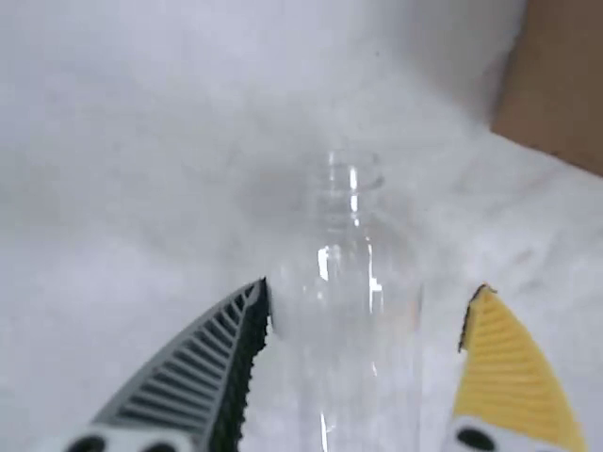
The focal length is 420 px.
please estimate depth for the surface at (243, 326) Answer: Approx. 10.5 cm
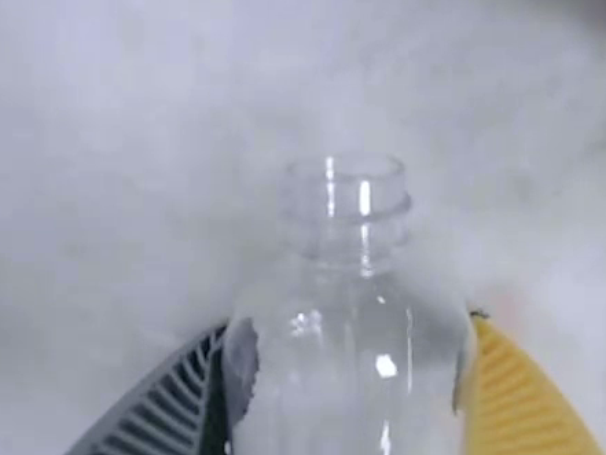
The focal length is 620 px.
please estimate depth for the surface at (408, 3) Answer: Approx. 10.9 cm
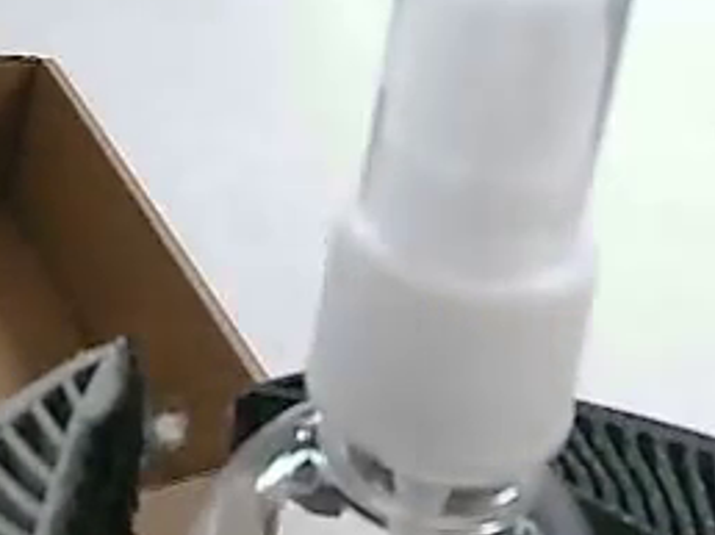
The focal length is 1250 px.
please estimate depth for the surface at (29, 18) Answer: Approx. 45.0 cm
